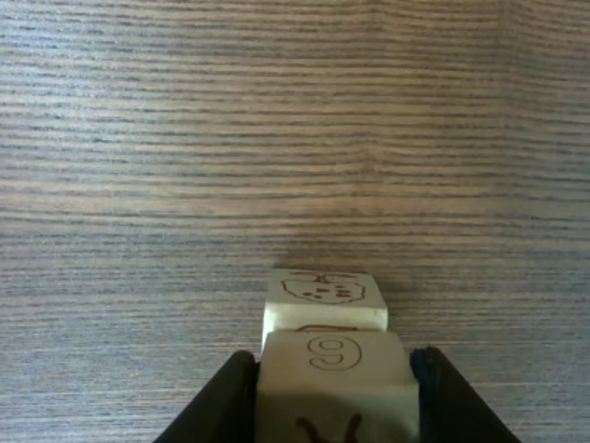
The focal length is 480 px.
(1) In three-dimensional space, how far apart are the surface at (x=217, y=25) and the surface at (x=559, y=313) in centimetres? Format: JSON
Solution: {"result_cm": 13.5}
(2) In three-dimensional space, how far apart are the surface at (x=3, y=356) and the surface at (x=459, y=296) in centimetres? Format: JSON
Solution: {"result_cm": 14.0}
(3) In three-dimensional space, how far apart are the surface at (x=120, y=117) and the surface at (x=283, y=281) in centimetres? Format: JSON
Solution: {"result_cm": 6.5}
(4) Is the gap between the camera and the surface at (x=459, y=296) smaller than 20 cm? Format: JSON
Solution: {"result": true}
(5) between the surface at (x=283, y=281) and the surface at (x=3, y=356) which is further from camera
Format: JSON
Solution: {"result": "surface at (x=3, y=356)"}
